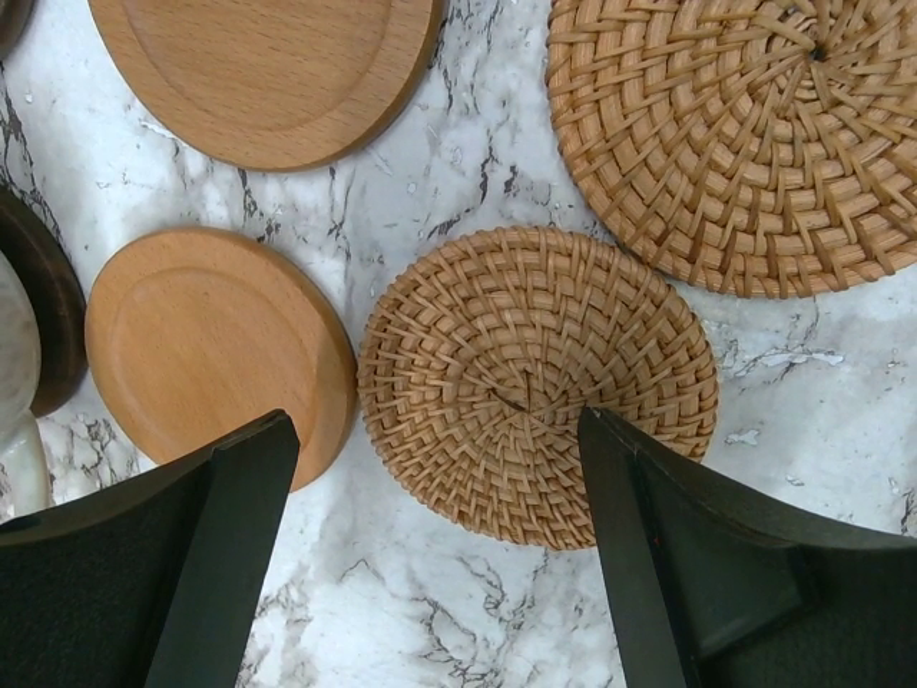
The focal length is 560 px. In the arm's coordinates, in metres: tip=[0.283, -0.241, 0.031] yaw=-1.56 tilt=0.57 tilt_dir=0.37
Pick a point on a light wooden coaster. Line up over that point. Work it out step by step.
Light wooden coaster: at (265, 85)
Where the gripper would land: (445, 405)
Error right in the picture ≈ -0.044 m
Error up in the picture ≈ 0.082 m
Picture right, in the arm's axes = (cos(yaw), sin(yaw)) = (cos(-1.56), sin(-1.56)) = (0.011, -1.000)
Picture up, in the arm's axes = (-sin(yaw), cos(yaw)) = (1.000, 0.011)
Move = error right · picture right + error up · picture up = -0.044 · (0.011, -1.000) + 0.082 · (1.000, 0.011) = (0.082, 0.045) m
Goal = tip + move = (0.283, -0.241) + (0.082, 0.045) = (0.365, -0.196) m
Distance to move = √(0.082² + 0.045²) = 0.094 m
Lined up before the move (within 0.02 m)? 0.094 ≥ 0.02, so no
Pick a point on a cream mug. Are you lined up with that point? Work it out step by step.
Cream mug: at (23, 465)
Where the gripper would land: (445, 405)
Error right in the picture ≈ -0.126 m
Error up in the picture ≈ -0.021 m
Picture right, in the arm's axes = (cos(yaw), sin(yaw)) = (cos(-1.56), sin(-1.56)) = (0.011, -1.000)
Picture up, in the arm's axes = (-sin(yaw), cos(yaw)) = (1.000, 0.011)
Move = error right · picture right + error up · picture up = -0.126 · (0.011, -1.000) + (-0.021) · (1.000, 0.011) = (-0.022, 0.126) m
Goal = tip + move = (0.283, -0.241) + (-0.022, 0.126) = (0.261, -0.115) m
Distance to move = √((-0.022)² + 0.126²) = 0.128 m
Lined up (within 0.02 m)? 0.128 ≥ 0.02, so no
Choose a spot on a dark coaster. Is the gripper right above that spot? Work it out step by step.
Dark coaster: at (36, 257)
Where the gripper would land: (445, 405)
Error right in the picture ≈ -0.127 m
Error up in the picture ≈ 0.038 m
Picture right, in the arm's axes = (cos(yaw), sin(yaw)) = (cos(-1.56), sin(-1.56)) = (0.011, -1.000)
Picture up, in the arm's axes = (-sin(yaw), cos(yaw)) = (1.000, 0.011)
Move = error right · picture right + error up · picture up = -0.127 · (0.011, -1.000) + 0.038 · (1.000, 0.011) = (0.037, 0.127) m
Goal = tip + move = (0.283, -0.241) + (0.037, 0.127) = (0.320, -0.114) m
Distance to move = √(0.037² + 0.127²) = 0.132 m
Lined up (within 0.02 m)? 0.132 ≥ 0.02, so no
